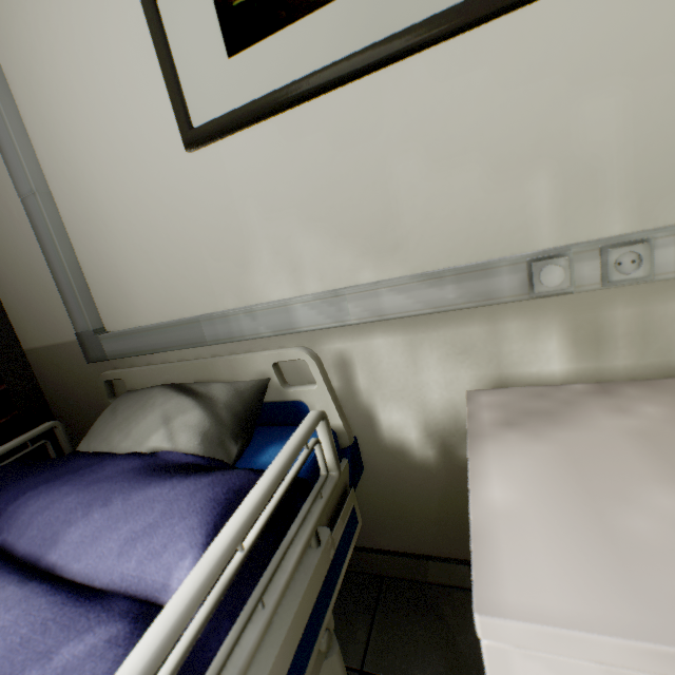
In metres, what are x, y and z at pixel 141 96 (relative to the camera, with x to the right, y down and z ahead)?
(-0.56, -0.69, 0.97)

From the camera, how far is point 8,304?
148 centimetres

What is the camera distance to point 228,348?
1135 millimetres

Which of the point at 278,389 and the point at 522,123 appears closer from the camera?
the point at 522,123

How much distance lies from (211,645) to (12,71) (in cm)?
169

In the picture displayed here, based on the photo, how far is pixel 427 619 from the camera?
101 centimetres

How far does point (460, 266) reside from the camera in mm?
791

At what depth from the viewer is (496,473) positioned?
554 mm

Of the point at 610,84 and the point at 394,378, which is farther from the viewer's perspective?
the point at 394,378

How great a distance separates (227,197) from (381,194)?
45 centimetres

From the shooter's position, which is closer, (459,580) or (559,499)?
(559,499)

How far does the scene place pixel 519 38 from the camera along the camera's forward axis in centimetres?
66

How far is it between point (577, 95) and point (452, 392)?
2.26ft

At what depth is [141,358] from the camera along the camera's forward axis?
129 centimetres

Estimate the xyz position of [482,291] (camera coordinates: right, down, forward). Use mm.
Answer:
(331, -105, 771)

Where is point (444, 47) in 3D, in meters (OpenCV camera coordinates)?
(0.22, -0.60, 0.70)

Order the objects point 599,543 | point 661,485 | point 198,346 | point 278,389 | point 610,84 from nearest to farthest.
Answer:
point 599,543 < point 661,485 < point 610,84 < point 278,389 < point 198,346

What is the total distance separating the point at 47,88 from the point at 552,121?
1.45m

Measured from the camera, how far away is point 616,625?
32 centimetres

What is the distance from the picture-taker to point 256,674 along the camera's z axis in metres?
0.51

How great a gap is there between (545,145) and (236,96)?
2.44 ft

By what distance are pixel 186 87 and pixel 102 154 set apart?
391mm

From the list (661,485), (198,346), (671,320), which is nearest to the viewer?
(661,485)
